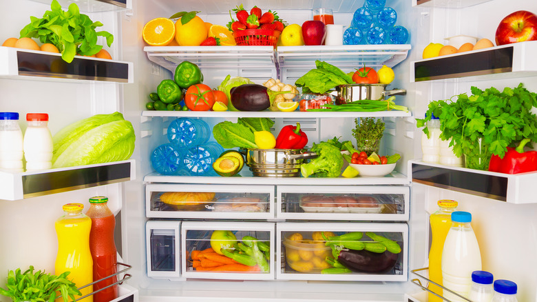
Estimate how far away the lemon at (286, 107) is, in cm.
215.9
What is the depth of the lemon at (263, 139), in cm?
218.4
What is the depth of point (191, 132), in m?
2.289
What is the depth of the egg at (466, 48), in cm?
151.2
